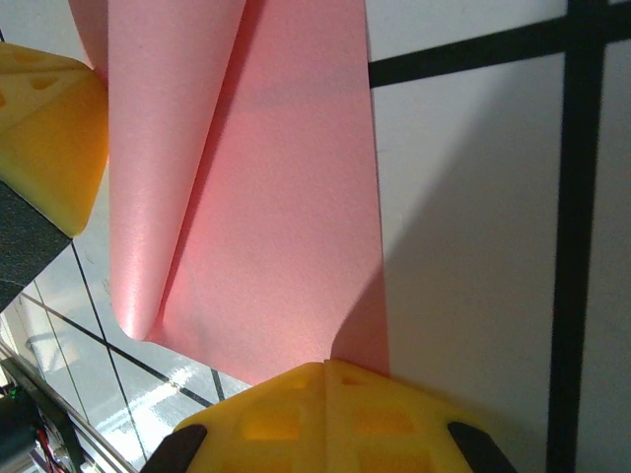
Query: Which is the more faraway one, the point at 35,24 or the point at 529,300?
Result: the point at 35,24
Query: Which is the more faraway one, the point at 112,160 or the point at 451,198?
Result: the point at 112,160
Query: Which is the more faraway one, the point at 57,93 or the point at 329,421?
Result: the point at 57,93
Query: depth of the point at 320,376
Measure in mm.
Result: 81 mm
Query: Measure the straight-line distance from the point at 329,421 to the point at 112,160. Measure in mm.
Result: 74 mm
